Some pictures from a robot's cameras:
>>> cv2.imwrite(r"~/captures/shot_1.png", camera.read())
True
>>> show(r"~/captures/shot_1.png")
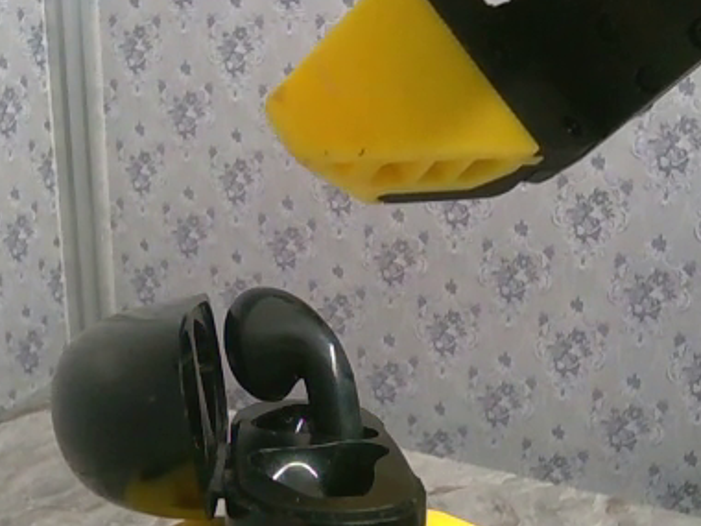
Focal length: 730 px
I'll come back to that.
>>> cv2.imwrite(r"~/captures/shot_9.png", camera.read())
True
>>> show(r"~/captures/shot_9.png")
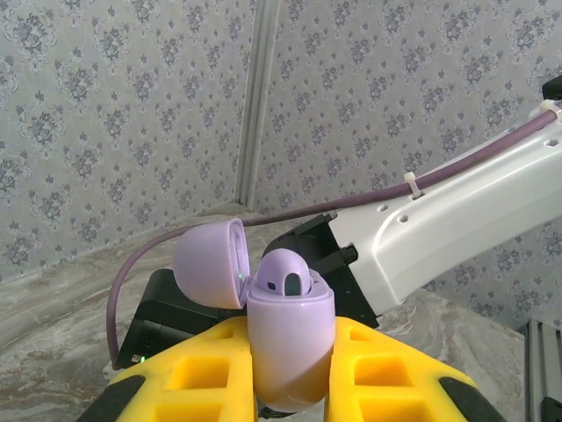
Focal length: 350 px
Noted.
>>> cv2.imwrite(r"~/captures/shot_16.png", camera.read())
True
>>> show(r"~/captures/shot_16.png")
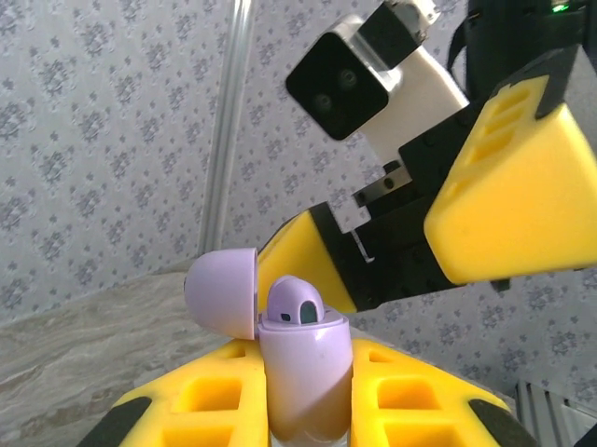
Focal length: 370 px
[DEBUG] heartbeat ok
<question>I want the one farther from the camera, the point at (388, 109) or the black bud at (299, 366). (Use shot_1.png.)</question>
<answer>The point at (388, 109)</answer>
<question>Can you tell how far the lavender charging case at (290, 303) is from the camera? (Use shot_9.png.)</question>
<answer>About 7.5 cm</answer>
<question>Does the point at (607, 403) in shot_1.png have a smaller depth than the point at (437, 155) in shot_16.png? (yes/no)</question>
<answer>No</answer>
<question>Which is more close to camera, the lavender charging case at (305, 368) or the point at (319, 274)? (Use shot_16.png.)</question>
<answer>The lavender charging case at (305, 368)</answer>
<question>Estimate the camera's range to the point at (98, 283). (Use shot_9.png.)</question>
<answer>About 56.2 cm</answer>
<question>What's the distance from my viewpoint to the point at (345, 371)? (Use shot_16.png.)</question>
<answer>About 7.4 cm</answer>
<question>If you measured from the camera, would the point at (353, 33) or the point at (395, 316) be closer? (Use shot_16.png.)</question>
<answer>The point at (353, 33)</answer>
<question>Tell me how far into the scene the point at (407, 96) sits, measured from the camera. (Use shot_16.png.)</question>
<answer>About 16.8 cm</answer>
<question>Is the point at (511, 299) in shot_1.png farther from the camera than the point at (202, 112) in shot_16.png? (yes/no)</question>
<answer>No</answer>
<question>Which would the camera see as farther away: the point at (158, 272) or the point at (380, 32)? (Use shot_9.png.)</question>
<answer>The point at (380, 32)</answer>
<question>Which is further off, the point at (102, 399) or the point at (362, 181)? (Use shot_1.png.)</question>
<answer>The point at (362, 181)</answer>
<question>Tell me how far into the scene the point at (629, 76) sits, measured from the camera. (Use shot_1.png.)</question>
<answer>About 17.0 cm</answer>
